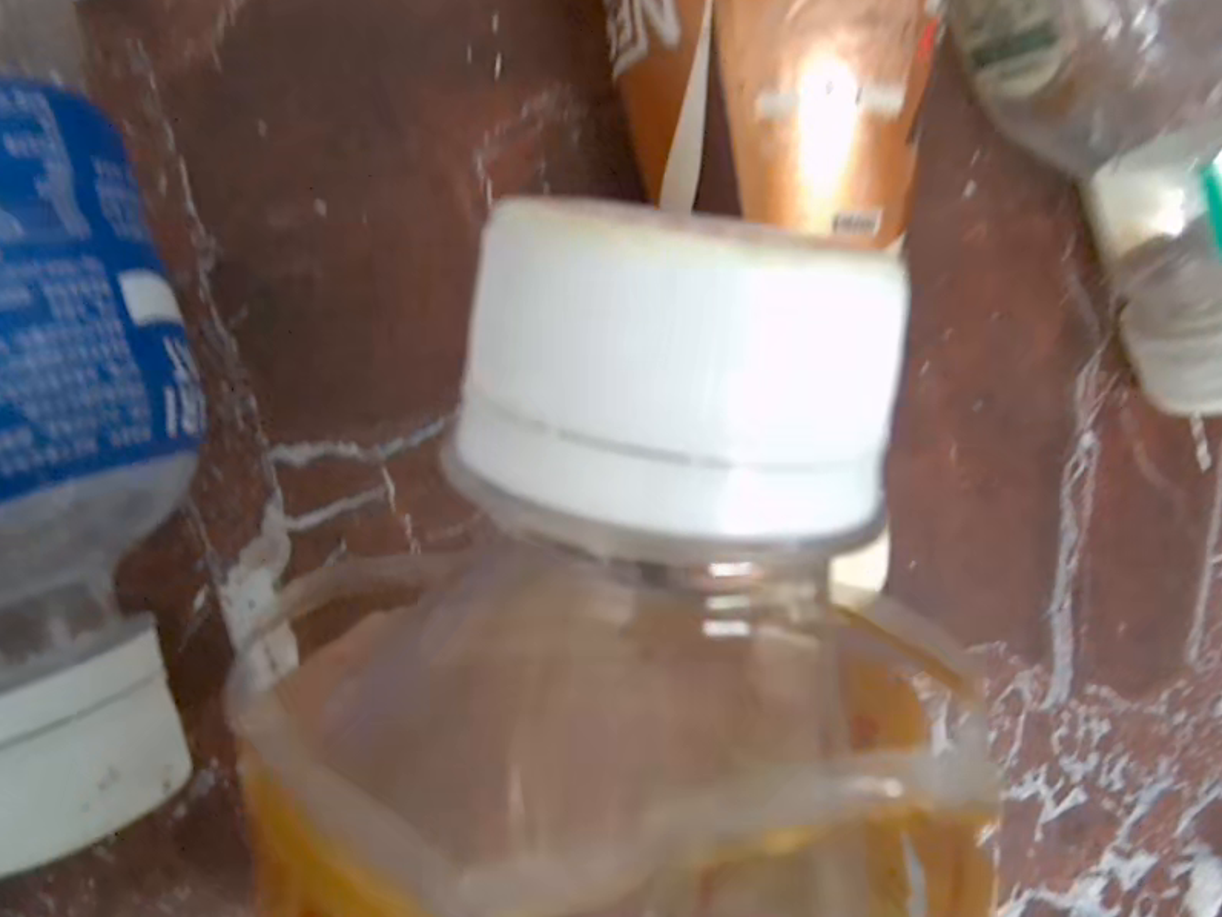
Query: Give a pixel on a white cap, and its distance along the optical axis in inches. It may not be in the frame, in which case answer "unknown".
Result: (x=683, y=381), 3 inches
